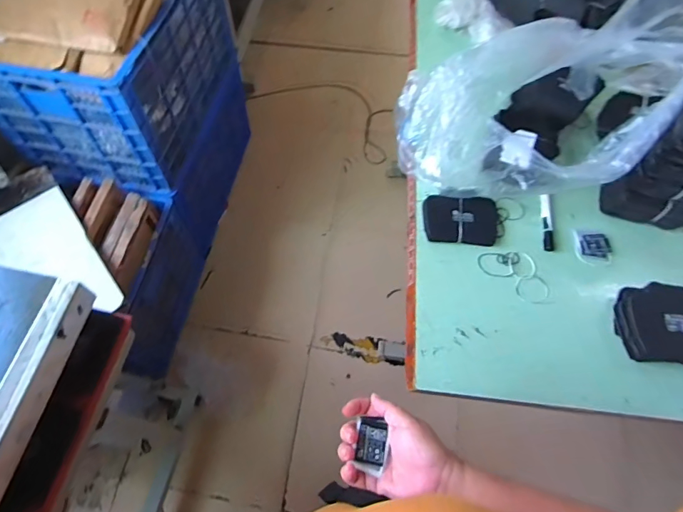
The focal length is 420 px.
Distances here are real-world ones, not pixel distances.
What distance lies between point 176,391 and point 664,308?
49.17 inches

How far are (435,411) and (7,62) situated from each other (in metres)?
1.546

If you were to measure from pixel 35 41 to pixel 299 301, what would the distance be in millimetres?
1086

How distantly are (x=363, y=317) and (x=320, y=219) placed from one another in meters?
0.447

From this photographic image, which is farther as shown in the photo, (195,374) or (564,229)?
(195,374)

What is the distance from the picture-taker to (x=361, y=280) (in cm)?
162.6

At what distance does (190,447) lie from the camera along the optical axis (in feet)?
4.242

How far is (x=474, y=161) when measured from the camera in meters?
0.814

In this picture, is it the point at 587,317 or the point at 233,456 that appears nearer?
the point at 587,317

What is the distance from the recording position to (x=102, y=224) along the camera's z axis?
1131 mm

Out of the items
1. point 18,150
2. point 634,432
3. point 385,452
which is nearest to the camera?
point 385,452

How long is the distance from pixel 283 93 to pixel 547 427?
1.795 metres

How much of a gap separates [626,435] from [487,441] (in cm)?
42.4

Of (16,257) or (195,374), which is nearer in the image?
(16,257)

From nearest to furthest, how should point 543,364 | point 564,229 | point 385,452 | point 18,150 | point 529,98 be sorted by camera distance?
point 385,452 → point 543,364 → point 564,229 → point 529,98 → point 18,150

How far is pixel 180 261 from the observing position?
1367 mm

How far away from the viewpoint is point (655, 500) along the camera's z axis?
1.407 metres

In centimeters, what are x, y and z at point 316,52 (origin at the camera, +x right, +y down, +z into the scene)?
(-14.0, -108.2, 223.4)

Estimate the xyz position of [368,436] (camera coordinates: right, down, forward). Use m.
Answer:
(0.028, 0.199, 0.469)

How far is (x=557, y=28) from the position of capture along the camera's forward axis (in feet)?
2.973

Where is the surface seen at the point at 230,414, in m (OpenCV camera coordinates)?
(-0.365, 0.515, 1.340)

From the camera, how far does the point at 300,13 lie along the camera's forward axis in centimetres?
238.6

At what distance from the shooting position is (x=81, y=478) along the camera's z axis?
1251 mm
